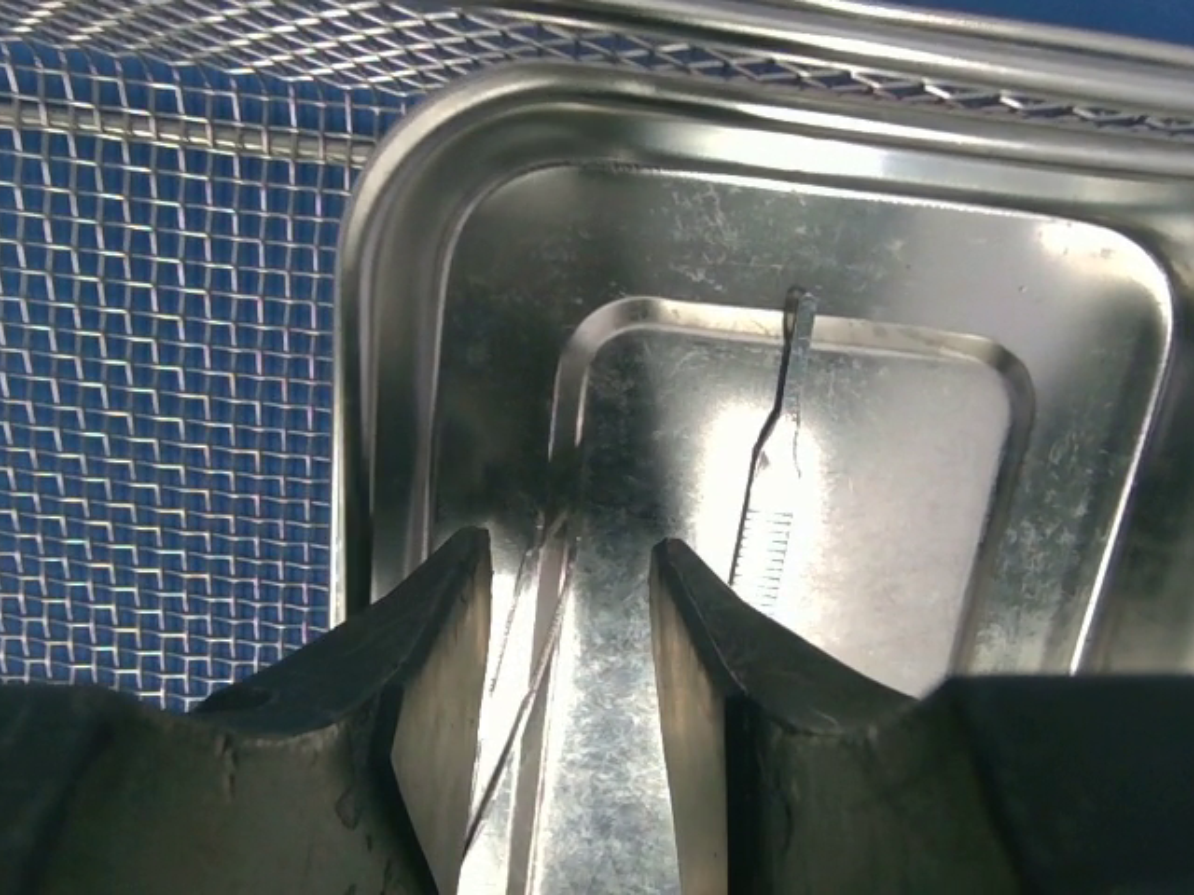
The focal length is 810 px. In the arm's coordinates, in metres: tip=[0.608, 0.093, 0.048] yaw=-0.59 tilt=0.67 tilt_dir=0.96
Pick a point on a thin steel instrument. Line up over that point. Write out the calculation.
Thin steel instrument: at (555, 636)
Spot straight below the gripper: (566, 531)
Gap right in the picture ≈ -0.002 m
Gap up in the picture ≈ -0.024 m
Picture right, in the arm's axes = (cos(yaw), sin(yaw)) = (cos(-0.59), sin(-0.59)) = (0.831, -0.556)
Picture up, in the arm's axes = (-sin(yaw), cos(yaw)) = (0.556, 0.831)
Move = gap right × picture right + gap up × picture up = -0.002 × (0.831, -0.556) + (-0.024) × (0.556, 0.831) = (-0.015, -0.019) m
Target = tip + move = (0.608, 0.093) + (-0.015, -0.019) = (0.593, 0.074) m
Distance to move = √((-0.015)² + (-0.019)²) = 0.024 m
Lined up already (within 0.02 m)? 0.024 ≥ 0.02, so no
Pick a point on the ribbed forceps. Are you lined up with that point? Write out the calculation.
Ribbed forceps: at (778, 468)
Spot straight below the gripper: (566, 531)
Gap right in the picture ≈ 0.043 m
Gap up in the picture ≈ 0.013 m
Picture right, in the arm's axes = (cos(yaw), sin(yaw)) = (cos(-0.59), sin(-0.59)) = (0.831, -0.556)
Picture up, in the arm's axes = (-sin(yaw), cos(yaw)) = (0.556, 0.831)
Move = gap right × picture right + gap up × picture up = 0.043 × (0.831, -0.556) + 0.013 × (0.556, 0.831) = (0.043, -0.013) m
Target = tip + move = (0.608, 0.093) + (0.043, -0.013) = (0.651, 0.080) m
Distance to move = √(0.043² + (-0.013)²) = 0.045 m
Lined up (within 0.02 m)? 0.045 ≥ 0.02, so no
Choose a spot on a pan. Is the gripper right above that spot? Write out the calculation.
Pan: at (1109, 413)
Spot straight below the gripper: (566, 531)
Gap right in the picture ≈ 0.109 m
Gap up in the picture ≈ 0.024 m
Picture right, in the arm's axes = (cos(yaw), sin(yaw)) = (cos(-0.59), sin(-0.59)) = (0.831, -0.556)
Picture up, in the arm's axes = (-sin(yaw), cos(yaw)) = (0.556, 0.831)
Move = gap right × picture right + gap up × picture up = 0.109 × (0.831, -0.556) + 0.024 × (0.556, 0.831) = (0.104, -0.041) m
Target = tip + move = (0.608, 0.093) + (0.104, -0.041) = (0.712, 0.052) m
Distance to move = √(0.104² + (-0.041)²) = 0.112 m
Lined up (within 0.02 m)? 0.112 ≥ 0.02, so no
